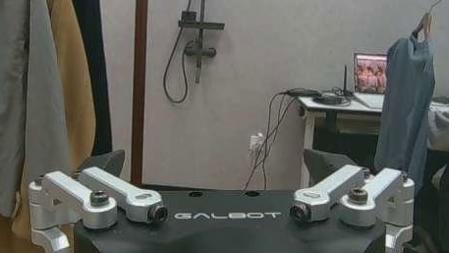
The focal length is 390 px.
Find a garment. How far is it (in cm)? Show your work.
Pixel: (402, 146)
Edge pixels: (383, 110), (426, 115)
Span in the image = sqrt((426 - 383)**2 + (115 - 110)**2) = 43 px
Real span ~ 15.1 cm
Depth = focal length * real span / span in the image = 390 * 15.1 / 43 = 137.0 cm
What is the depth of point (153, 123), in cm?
251.3
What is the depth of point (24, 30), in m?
0.892
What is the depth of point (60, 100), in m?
0.879
